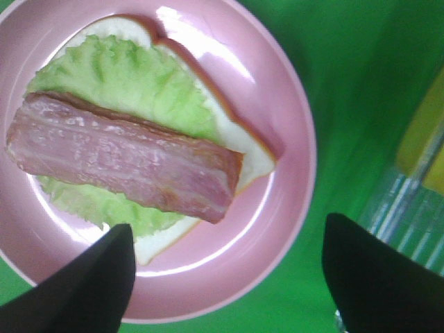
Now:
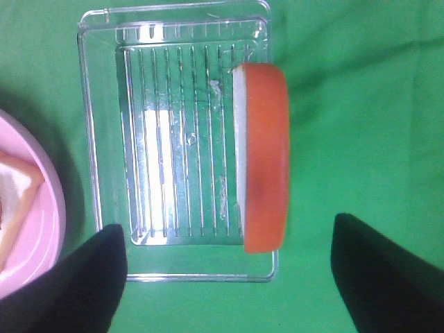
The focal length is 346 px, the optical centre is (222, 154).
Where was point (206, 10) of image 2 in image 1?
out of view
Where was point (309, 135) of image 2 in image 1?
out of view
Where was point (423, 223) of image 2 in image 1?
out of view
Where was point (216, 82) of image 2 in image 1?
out of view
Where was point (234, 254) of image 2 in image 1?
out of view
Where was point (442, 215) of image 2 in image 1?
out of view
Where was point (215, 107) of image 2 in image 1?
out of view
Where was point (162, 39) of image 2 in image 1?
out of view
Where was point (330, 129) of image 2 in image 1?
out of view
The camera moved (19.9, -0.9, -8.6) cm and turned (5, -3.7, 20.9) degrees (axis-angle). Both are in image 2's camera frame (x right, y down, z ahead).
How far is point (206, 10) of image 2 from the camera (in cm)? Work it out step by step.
Match in image 1: out of view, so can't triangulate
Depth by eye ≈ 28.1 cm
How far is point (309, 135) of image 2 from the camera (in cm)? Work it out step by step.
Match in image 1: out of view, so can't triangulate
Depth by eye ≈ 28.7 cm
